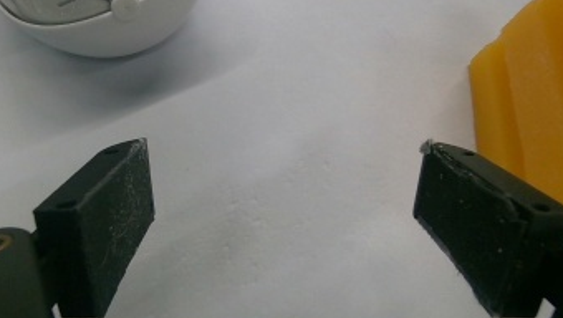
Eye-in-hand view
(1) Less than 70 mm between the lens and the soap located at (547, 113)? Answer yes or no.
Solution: No
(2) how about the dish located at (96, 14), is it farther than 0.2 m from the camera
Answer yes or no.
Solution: No
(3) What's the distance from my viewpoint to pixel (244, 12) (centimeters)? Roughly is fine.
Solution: I'd say 20 cm.
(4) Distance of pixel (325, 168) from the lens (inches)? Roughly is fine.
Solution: It's about 6 in away.
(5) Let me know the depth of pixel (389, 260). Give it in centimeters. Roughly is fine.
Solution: Close to 15 cm.
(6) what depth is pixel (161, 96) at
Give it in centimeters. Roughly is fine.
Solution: About 17 cm from the camera.
